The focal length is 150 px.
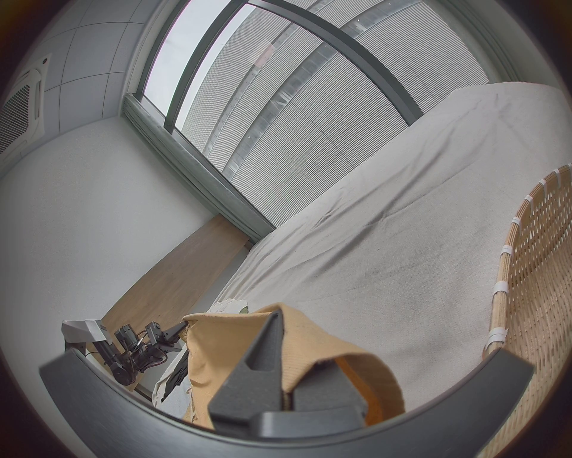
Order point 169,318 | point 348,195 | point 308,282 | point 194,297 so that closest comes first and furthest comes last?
1. point 308,282
2. point 348,195
3. point 169,318
4. point 194,297

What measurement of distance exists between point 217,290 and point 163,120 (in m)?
1.75

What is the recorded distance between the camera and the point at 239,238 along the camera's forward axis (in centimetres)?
141.5

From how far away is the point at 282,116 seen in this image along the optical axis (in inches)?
36.03

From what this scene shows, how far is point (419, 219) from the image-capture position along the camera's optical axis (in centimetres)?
21.4

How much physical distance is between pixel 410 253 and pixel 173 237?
139.9cm

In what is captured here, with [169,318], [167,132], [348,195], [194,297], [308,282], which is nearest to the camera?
[308,282]

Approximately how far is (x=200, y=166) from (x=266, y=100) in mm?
771

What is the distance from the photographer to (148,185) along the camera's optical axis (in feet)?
3.52

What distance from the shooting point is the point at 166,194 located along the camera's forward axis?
116.9 cm

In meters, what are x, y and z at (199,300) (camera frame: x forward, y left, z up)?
(0.924, 0.592, -0.487)

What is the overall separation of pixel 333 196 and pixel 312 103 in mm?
658

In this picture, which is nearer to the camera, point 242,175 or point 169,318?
point 169,318

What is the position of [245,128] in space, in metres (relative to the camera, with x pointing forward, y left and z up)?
(1.042, 0.304, 0.783)

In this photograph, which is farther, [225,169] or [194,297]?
[225,169]

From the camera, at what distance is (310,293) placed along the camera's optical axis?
0.31m

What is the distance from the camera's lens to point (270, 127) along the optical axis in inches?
38.67

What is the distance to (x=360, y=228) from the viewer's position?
34.5 cm

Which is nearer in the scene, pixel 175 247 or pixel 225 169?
pixel 175 247

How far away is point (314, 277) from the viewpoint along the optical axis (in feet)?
1.13

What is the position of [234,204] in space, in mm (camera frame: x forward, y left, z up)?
(1296, 447, 225)

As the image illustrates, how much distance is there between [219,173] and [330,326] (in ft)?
4.81

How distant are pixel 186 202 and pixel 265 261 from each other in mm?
1063
